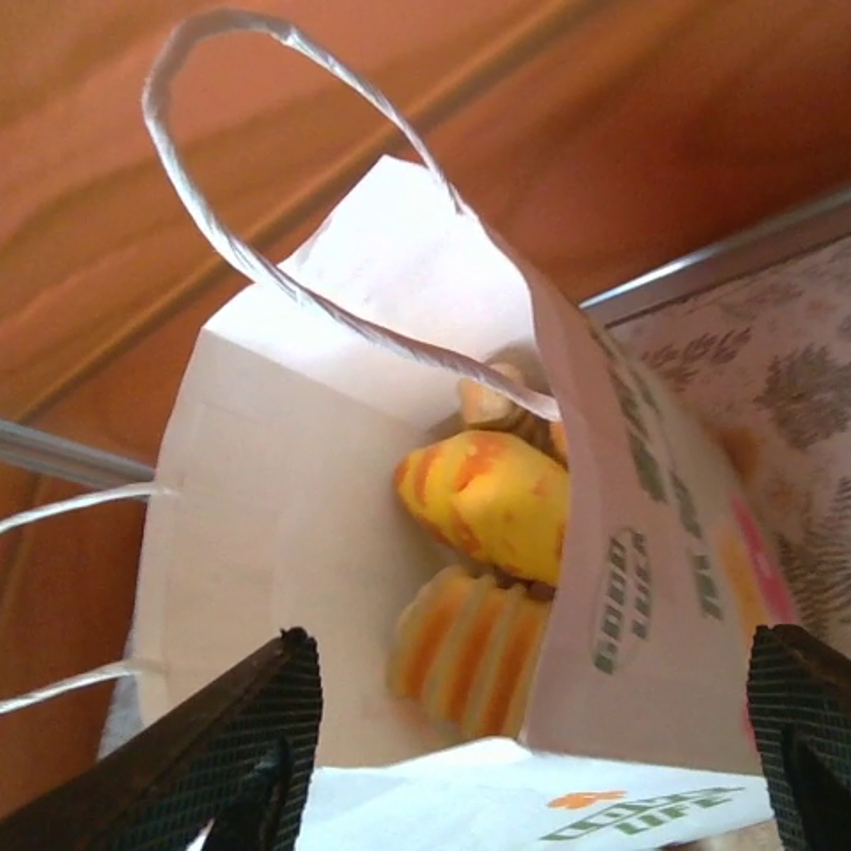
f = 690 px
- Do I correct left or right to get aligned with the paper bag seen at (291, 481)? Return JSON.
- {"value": "left"}
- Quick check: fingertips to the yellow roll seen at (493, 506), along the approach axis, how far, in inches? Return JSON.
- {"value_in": 6.4}
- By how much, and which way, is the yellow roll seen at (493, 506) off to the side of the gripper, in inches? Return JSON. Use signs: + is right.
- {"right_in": -0.6}
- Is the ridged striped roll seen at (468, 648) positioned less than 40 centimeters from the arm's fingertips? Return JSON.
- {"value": true}
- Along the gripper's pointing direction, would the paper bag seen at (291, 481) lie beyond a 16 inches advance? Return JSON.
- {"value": false}
